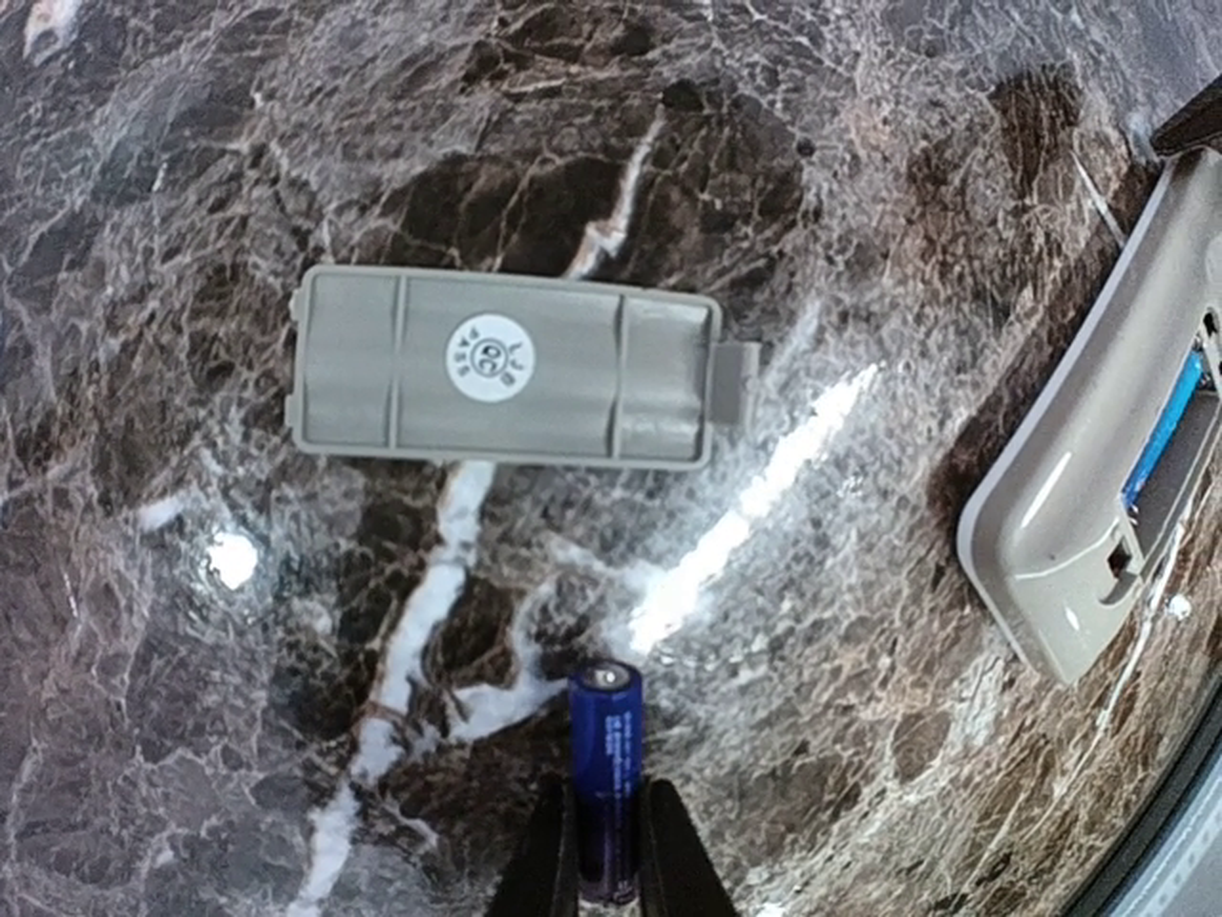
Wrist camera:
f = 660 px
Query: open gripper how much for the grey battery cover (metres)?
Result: About 0.024 m, judging by the image.
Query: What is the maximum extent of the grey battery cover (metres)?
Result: Somewhere around 0.058 m.
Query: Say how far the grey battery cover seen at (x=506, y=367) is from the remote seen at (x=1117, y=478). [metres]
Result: 0.102 m
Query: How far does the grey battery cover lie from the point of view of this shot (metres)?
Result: About 0.082 m from the camera.
